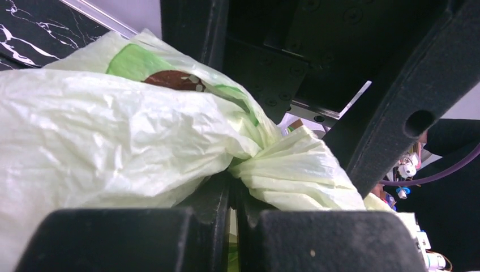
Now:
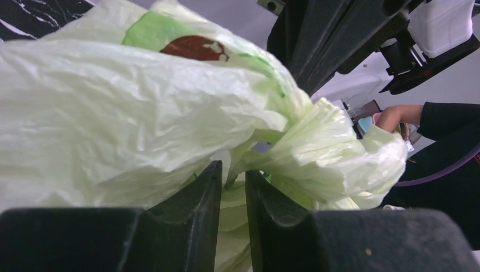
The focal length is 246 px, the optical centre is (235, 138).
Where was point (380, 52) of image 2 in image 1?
hidden
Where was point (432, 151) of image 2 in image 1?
[437, 166]
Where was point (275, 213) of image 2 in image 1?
on the gripper
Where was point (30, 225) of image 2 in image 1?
on the gripper
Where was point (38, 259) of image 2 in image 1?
on the gripper
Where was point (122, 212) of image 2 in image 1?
on the gripper
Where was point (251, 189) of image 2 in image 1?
on the gripper
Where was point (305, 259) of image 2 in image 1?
on the gripper
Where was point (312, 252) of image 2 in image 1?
on the gripper
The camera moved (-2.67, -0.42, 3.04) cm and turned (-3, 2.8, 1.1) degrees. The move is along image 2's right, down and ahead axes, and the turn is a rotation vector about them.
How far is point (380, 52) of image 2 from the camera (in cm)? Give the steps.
In image 1: hidden, so can't triangulate
Depth by eye ≈ 40.9 cm
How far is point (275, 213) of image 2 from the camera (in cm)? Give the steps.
In image 1: it moves with the camera, so can't triangulate
Depth by eye ≈ 7.3 cm
